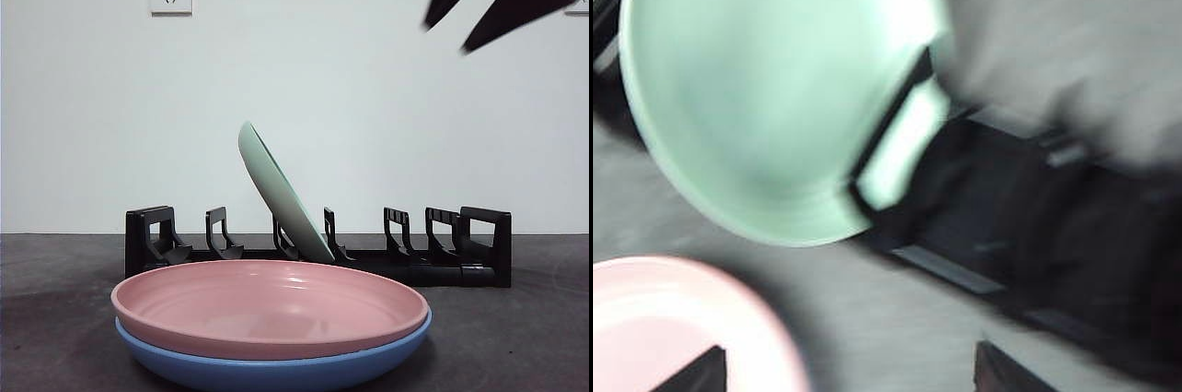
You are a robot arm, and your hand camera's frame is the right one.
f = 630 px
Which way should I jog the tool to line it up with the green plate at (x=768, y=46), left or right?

left

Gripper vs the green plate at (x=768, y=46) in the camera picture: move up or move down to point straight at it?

up

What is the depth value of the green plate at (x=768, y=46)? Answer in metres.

0.348 m

